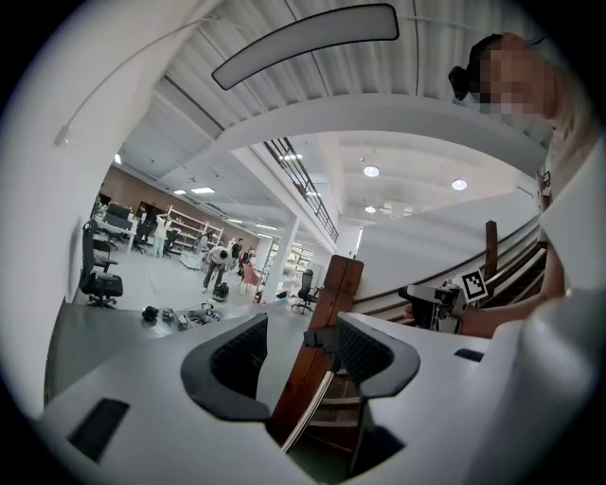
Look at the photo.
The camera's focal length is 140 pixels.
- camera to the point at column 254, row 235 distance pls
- 17.1 ft
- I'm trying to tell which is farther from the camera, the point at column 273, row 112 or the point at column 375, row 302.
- the point at column 375, row 302
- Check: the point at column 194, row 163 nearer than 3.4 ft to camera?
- nope
